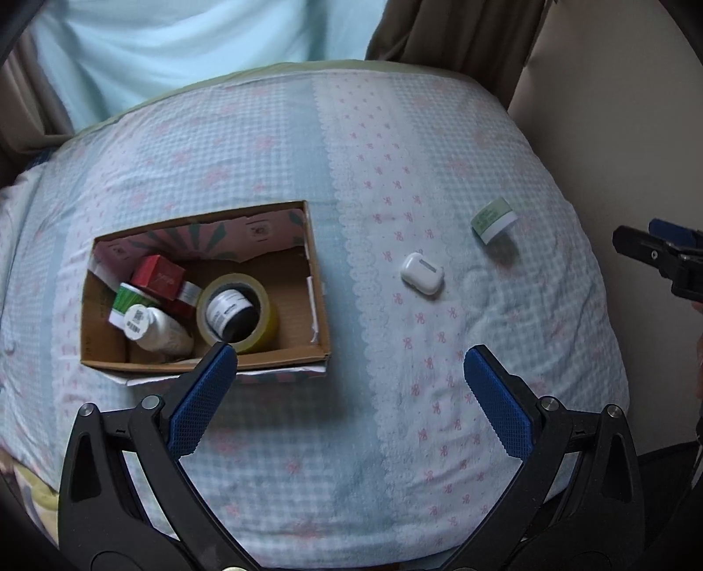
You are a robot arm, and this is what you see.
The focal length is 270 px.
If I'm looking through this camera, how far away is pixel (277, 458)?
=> I'd estimate 25.6 centimeters.
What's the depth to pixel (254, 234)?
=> It's roughly 31.0 centimeters from the lens.
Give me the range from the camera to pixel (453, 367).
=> I'd estimate 31.5 centimeters.
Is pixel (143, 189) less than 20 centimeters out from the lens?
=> No
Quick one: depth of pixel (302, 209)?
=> Depth: 28.8 centimeters.
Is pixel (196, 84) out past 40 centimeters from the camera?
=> Yes
